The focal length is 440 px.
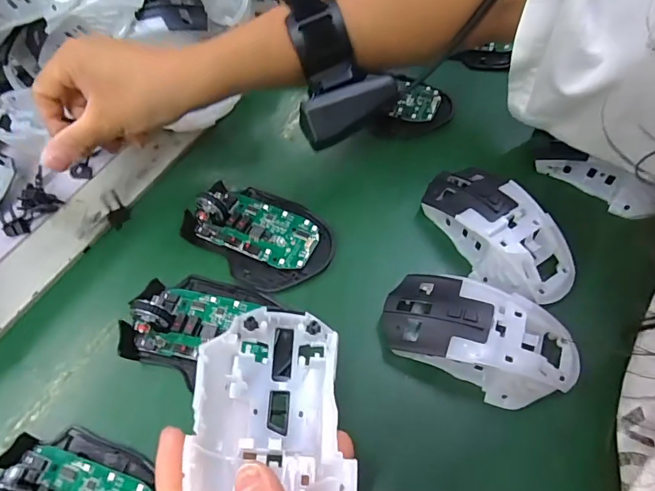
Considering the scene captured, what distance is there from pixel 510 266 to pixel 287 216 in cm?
16.0

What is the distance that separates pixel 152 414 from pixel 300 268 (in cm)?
13.2

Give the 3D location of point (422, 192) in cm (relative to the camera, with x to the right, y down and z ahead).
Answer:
(7.3, -4.1, 34.2)

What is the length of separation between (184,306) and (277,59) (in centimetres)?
17.5

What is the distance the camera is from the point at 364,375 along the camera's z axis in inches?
11.00

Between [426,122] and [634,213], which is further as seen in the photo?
[426,122]

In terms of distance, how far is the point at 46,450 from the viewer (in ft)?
0.86

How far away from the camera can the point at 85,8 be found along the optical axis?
0.35 meters

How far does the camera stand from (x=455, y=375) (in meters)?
0.27

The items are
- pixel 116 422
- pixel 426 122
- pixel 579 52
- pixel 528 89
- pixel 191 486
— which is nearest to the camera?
pixel 191 486

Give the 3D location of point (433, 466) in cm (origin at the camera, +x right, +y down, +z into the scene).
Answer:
(6.0, 12.5, 25.0)

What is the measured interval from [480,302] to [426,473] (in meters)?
0.10

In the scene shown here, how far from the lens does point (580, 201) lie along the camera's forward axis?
0.34 m

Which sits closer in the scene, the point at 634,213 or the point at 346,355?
the point at 346,355

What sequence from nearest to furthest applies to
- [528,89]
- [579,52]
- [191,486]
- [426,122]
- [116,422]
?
1. [191,486]
2. [579,52]
3. [116,422]
4. [528,89]
5. [426,122]

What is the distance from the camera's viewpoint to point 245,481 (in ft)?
0.53

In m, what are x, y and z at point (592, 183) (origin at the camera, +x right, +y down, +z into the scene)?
(0.197, -0.046, 0.331)

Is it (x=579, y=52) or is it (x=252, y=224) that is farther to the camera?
(x=252, y=224)

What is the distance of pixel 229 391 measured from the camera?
0.21 meters

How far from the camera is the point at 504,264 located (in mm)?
285

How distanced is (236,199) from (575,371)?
10.10 inches

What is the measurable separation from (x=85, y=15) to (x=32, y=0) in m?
0.04

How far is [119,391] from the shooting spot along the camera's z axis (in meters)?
0.29
